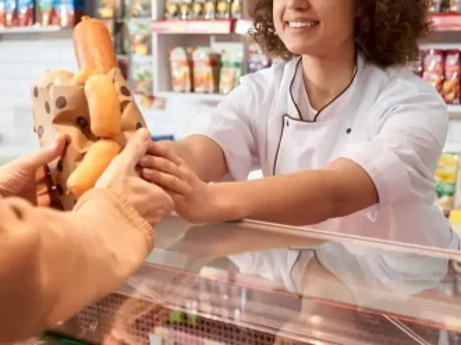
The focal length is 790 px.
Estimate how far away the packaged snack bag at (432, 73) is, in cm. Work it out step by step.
Opposite edges: (439, 49), (438, 92)
True size ≈ 18.5 cm
Size in pixels = √((439 - 438)² + (92 - 49)²) = 43 px
Distance = focal length × true size / size in pixels = 790 × 18.5 / 43 = 339.9 cm
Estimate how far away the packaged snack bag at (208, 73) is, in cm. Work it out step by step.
Opposite edges: (205, 47), (205, 93)
True size ≈ 23.6 cm
Size in pixels = 93 - 47 = 46 px
Distance = focal length × true size / size in pixels = 790 × 23.6 / 46 = 405.3 cm
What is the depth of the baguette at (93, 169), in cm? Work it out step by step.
Opposite edges: (112, 139), (70, 194)
True size ≈ 10.2 cm
Size in pixels = √((112 - 70)² + (194 - 139)²) = 69 px
Distance = focal length × true size / size in pixels = 790 × 10.2 / 69 = 116.8 cm
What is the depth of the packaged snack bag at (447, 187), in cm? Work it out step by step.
Opposite edges: (456, 153), (444, 214)
True size ≈ 26.5 cm
Size in pixels = √((456 - 444)² + (214 - 153)²) = 62 px
Distance = focal length × true size / size in pixels = 790 × 26.5 / 62 = 337.7 cm
